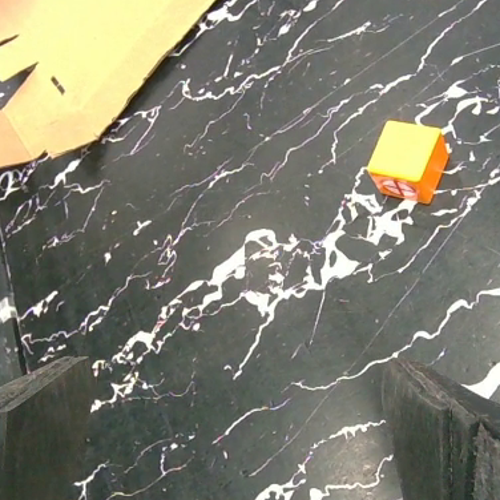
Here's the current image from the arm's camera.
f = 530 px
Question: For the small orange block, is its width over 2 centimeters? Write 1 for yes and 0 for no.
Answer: 1

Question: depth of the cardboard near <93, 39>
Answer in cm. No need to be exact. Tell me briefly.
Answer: Around 44 centimeters.

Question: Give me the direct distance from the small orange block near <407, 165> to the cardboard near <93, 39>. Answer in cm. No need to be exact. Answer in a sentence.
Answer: That's roughly 33 centimeters.

